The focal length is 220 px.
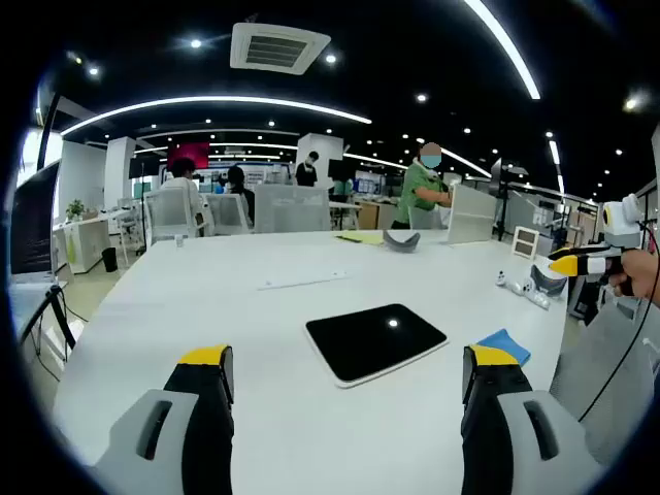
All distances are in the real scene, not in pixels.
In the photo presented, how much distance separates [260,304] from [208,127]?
20.142 ft

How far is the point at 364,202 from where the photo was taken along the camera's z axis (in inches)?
198.91

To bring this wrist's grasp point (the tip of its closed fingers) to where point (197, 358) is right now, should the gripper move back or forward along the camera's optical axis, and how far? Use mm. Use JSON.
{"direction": "back", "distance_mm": 44}

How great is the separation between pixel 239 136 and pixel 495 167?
258.91 inches

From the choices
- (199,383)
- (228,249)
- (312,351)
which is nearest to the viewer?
(199,383)

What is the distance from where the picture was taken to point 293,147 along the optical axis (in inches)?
250.06

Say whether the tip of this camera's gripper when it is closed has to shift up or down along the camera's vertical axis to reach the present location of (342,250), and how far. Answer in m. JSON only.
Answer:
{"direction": "up", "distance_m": 0.060}

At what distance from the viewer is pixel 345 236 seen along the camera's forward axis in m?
1.104

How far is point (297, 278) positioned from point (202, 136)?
678.1 centimetres

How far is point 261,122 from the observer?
4757 millimetres

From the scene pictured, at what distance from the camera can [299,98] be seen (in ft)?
11.606

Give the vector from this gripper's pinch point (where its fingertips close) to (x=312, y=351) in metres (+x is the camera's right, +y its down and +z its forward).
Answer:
(-0.046, 0.107, 0.198)

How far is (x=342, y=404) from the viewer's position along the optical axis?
0.739 feet

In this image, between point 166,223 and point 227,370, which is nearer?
point 227,370

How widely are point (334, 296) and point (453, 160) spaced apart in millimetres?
6794

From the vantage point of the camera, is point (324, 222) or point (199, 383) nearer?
point (199, 383)

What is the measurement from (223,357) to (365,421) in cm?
20.5

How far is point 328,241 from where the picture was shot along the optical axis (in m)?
1.012

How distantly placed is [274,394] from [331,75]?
3.982m

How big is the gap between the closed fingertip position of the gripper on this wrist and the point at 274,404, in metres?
0.181

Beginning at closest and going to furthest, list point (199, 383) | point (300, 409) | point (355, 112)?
point (199, 383), point (300, 409), point (355, 112)

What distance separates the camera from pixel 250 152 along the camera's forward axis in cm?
587.4

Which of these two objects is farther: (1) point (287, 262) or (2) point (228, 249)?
(2) point (228, 249)

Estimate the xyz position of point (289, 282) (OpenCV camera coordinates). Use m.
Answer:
(-0.142, 0.078, 0.562)

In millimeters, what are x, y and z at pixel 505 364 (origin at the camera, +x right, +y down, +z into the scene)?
(78, 54, 72)

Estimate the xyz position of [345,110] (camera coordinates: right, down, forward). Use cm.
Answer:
(6.1, -313.0, 411.9)

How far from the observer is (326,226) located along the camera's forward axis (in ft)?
4.274
